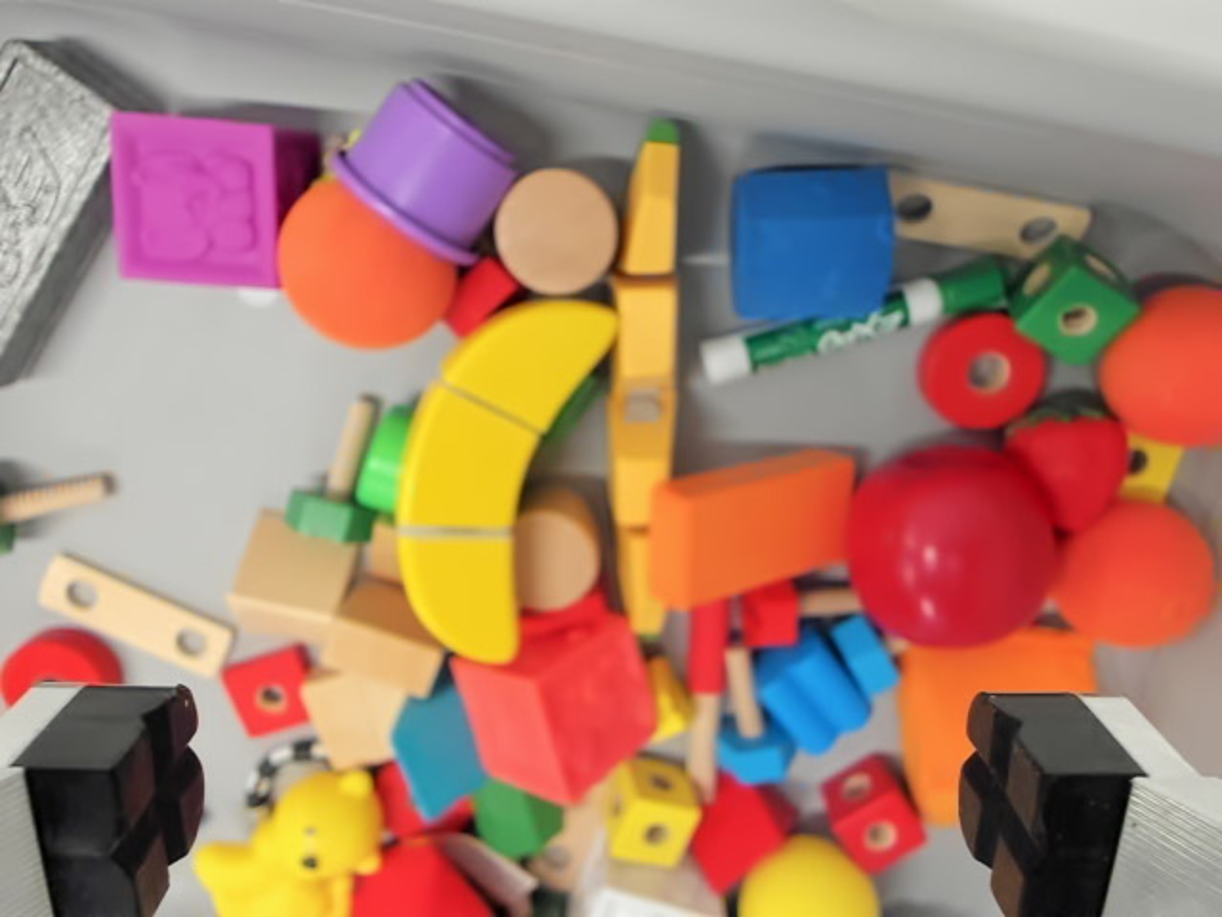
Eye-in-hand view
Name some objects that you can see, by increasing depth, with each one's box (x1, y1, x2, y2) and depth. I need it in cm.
purple plastic cup: [334, 80, 516, 266]; 31.7 cm
orange ball: [279, 180, 456, 350]; 32.1 cm
blue cube block: [733, 168, 895, 321]; 33.9 cm
red ball: [848, 445, 1056, 646]; 35.0 cm
orange ball: [1100, 285, 1222, 445]; 36.0 cm
orange rectangular block: [651, 449, 855, 609]; 36.5 cm
green marker: [701, 256, 1006, 384]; 37.7 cm
red cube block: [453, 615, 657, 804]; 37.8 cm
orange ball: [1052, 501, 1214, 648]; 37.9 cm
blue cube block: [391, 669, 489, 820]; 40.0 cm
red cube block: [741, 579, 800, 648]; 40.0 cm
orange rectangular block: [897, 629, 1096, 825]; 41.3 cm
blue cube block: [831, 615, 899, 695]; 41.4 cm
yellow toy bear: [195, 772, 384, 917]; 41.4 cm
blue cube block: [718, 716, 796, 785]; 42.3 cm
red cube block: [821, 755, 926, 873]; 43.5 cm
red cube block: [691, 774, 798, 896]; 44.0 cm
red cube block: [223, 646, 309, 737]; 44.4 cm
red cube block: [376, 764, 474, 839]; 44.6 cm

